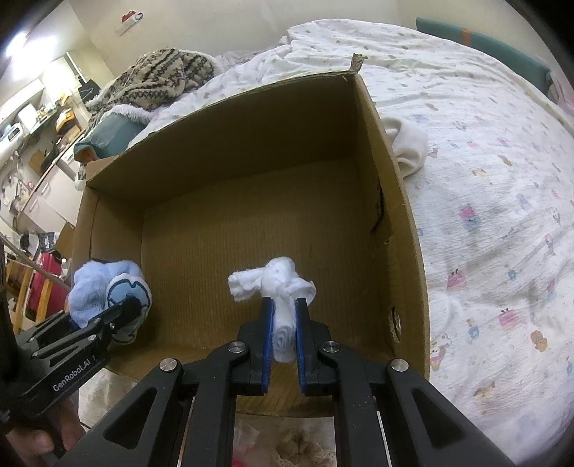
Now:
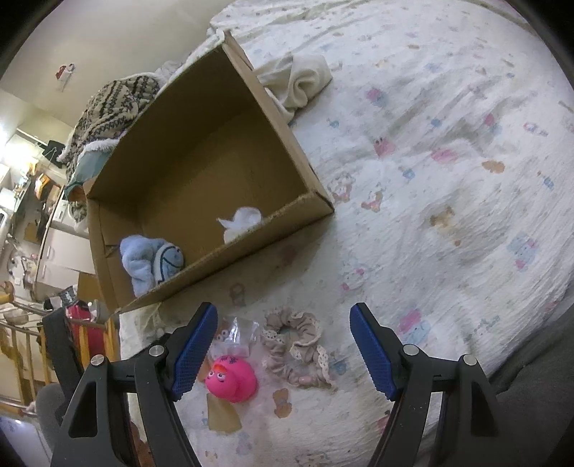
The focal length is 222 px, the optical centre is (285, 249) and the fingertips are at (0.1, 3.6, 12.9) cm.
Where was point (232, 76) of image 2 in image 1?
[339, 115]
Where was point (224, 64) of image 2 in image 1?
[339, 98]
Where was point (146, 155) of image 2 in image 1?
[182, 164]
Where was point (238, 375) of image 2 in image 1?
out of view
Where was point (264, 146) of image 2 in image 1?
[338, 215]
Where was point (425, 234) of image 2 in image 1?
[466, 402]
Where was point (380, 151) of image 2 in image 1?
[451, 283]
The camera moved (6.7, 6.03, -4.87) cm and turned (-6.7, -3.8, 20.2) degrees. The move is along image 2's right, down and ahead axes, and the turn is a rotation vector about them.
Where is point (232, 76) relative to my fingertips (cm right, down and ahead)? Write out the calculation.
Match in image 1: (339, 115)
Lens distortion: too large to triangulate
Depth ≈ 17.6 cm
Right of the camera ≈ -5.6 cm
Down from the camera ≈ -18.3 cm
Offset = (right, down, depth) − fingertips = (-5.6, -18.3, 17.6) − (0.1, 3.6, 12.9) = (-5.7, -21.9, 4.7) cm
Between the fingers? no
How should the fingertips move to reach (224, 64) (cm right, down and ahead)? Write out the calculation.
Match in image 1: (339, 98)
Lens distortion: too large to triangulate
Depth ≈ 15.6 cm
Right of the camera ≈ -6.0 cm
Down from the camera ≈ -18.2 cm
Offset = (right, down, depth) − fingertips = (-6.0, -18.2, 15.6) − (0.1, 3.6, 12.9) = (-6.1, -21.8, 2.7) cm
Between the fingers? no
